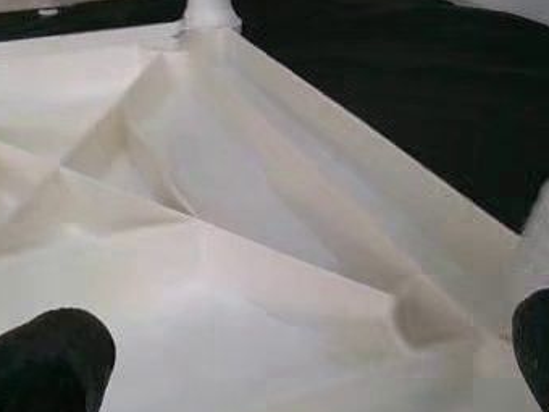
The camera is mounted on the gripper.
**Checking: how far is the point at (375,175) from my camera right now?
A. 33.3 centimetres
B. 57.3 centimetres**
A.

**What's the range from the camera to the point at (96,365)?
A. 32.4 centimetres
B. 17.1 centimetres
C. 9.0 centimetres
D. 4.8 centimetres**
C.

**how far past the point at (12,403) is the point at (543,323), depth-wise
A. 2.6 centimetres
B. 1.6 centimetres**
A.

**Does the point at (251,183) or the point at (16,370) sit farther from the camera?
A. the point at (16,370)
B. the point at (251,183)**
B.

